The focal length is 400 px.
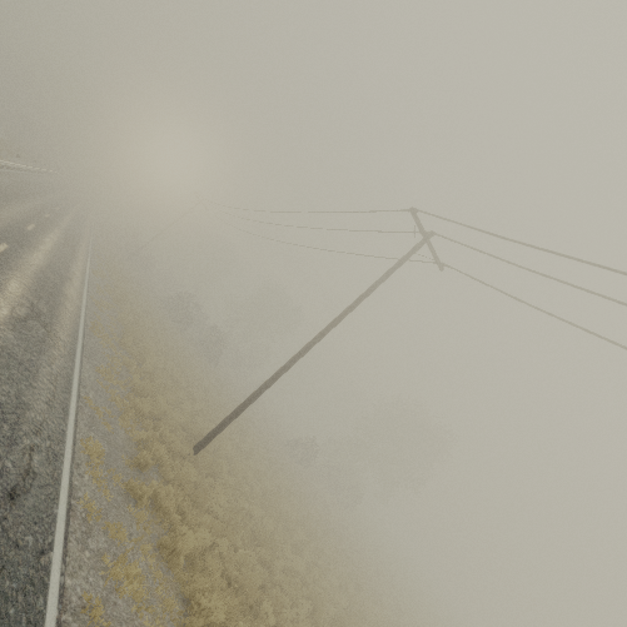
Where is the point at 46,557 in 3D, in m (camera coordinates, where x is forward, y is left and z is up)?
(5.46, 3.81, -3.48)

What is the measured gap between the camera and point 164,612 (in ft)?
22.6

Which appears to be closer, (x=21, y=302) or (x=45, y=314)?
(x=21, y=302)

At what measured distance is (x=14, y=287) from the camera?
38.0 feet

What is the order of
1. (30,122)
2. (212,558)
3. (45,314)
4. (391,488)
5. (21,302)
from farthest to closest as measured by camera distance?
(30,122) > (391,488) > (45,314) > (21,302) > (212,558)

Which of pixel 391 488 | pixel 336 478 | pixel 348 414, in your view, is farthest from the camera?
pixel 348 414

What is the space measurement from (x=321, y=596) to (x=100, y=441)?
9.73m

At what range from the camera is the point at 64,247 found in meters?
22.4

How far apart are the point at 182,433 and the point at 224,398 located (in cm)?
1285

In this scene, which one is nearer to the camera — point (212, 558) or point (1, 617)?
point (1, 617)

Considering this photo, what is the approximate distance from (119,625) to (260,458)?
18198mm

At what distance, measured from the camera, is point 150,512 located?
907cm

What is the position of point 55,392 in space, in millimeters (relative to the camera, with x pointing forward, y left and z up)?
(9120, 6135, -1880)

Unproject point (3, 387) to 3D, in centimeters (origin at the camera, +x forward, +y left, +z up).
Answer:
(743, 606, -145)

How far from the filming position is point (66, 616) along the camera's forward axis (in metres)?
5.20

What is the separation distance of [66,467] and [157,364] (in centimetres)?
1269

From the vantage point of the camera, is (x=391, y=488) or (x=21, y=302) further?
(x=391, y=488)

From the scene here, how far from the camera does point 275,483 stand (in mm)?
22490

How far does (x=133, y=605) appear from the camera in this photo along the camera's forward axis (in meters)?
6.46
